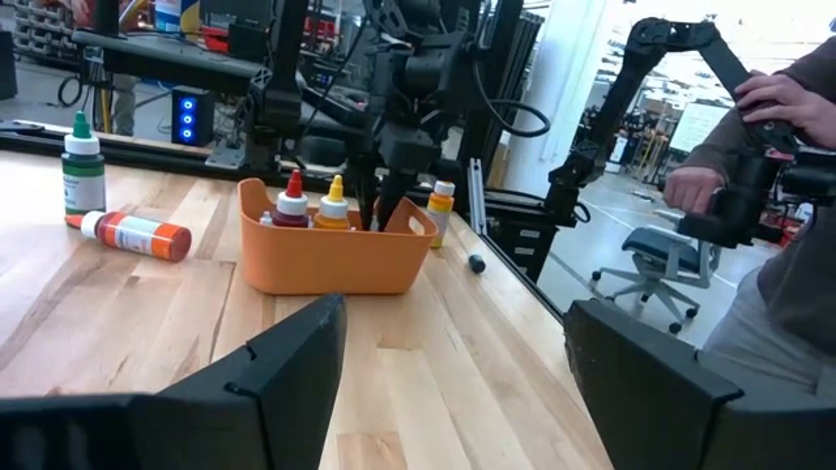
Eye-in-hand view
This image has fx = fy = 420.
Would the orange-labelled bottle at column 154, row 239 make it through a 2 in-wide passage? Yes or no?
Yes
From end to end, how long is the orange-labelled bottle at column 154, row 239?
Approx. 5.5 in
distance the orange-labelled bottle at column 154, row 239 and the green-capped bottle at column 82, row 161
Approx. 4.8 in
